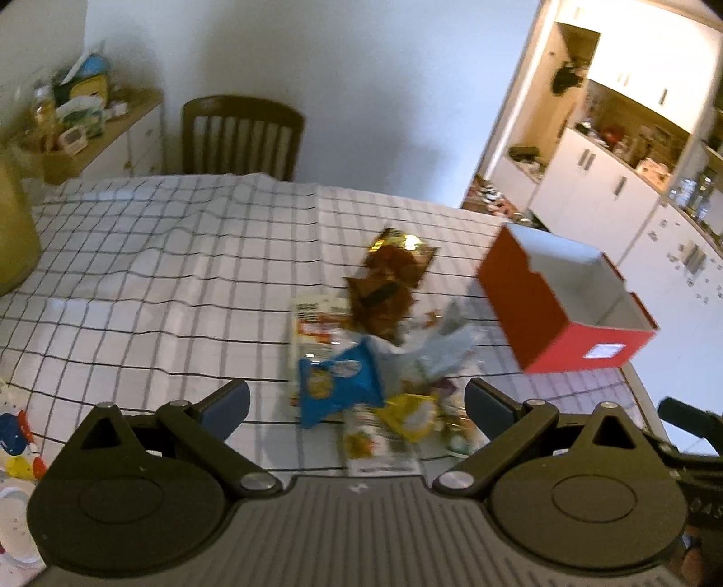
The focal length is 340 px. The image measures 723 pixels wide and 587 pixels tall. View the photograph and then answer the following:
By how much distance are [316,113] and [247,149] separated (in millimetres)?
279

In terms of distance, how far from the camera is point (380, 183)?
4.417ft

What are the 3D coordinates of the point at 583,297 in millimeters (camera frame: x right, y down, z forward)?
(474, -10, 598)

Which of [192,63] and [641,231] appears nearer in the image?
[192,63]

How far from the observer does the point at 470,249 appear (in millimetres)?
609

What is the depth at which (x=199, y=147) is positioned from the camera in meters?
1.054

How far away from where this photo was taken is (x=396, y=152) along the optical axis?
1254 millimetres

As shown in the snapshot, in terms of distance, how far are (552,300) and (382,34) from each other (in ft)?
3.477

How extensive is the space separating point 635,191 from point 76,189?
8.430ft

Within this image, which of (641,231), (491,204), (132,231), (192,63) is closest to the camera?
(132,231)

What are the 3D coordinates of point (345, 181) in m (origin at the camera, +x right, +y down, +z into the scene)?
(-0.051, -0.487, 1.314)

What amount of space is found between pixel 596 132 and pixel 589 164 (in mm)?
400

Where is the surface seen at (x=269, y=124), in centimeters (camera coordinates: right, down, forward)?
(-30.0, -60.6, 101.5)

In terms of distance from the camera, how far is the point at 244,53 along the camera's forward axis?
0.857 metres

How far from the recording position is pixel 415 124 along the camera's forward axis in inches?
46.07

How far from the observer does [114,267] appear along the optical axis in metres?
0.373

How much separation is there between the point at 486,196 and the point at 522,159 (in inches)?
21.44

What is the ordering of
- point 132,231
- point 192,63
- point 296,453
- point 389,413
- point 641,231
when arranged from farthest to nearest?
point 641,231 → point 192,63 → point 132,231 → point 389,413 → point 296,453

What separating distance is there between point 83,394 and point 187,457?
0.983 ft

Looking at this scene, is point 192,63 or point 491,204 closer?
point 192,63

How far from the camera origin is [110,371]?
0.912ft

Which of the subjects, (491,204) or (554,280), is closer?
(554,280)

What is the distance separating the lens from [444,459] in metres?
0.310
